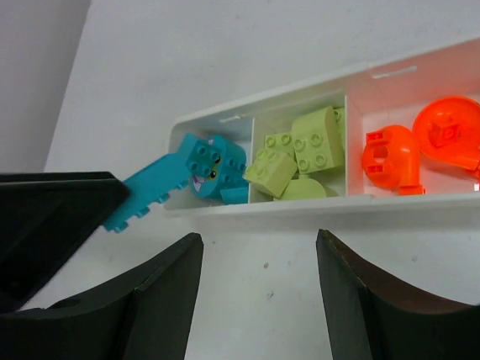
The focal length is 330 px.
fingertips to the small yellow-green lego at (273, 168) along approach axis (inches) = 3.9
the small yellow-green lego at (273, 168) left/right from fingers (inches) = 0.3 to the right
